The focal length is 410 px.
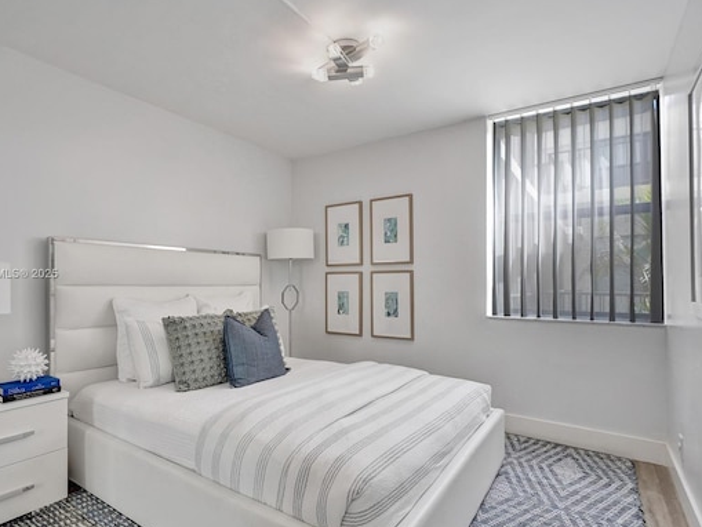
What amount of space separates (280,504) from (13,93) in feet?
8.91

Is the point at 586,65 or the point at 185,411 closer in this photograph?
the point at 185,411

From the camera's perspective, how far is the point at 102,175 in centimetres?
278

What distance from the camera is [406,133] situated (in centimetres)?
387

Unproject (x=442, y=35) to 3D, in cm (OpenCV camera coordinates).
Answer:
(49, -126, 236)

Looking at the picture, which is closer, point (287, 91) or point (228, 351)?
point (228, 351)

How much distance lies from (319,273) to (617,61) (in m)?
2.94

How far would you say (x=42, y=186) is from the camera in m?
2.45

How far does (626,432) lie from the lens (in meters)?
3.00

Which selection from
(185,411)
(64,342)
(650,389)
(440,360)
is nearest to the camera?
(185,411)

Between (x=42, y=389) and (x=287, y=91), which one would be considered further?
(x=287, y=91)

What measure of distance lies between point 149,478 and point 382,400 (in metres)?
1.19

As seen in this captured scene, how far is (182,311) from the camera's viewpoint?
2825mm

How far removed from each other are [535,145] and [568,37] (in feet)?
3.47

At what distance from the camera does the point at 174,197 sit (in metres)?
3.28

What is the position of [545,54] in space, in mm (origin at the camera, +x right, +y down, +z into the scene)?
(1162, -1258, 2619)

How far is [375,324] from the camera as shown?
13.2ft

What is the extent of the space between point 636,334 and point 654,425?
2.03ft

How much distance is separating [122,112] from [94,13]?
943mm

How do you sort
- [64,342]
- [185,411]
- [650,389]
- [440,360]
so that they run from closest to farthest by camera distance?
[185,411], [64,342], [650,389], [440,360]

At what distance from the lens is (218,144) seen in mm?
3702

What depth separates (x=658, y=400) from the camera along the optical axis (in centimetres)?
293

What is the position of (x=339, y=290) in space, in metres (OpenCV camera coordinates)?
(-0.13, 0.28, 4.23)
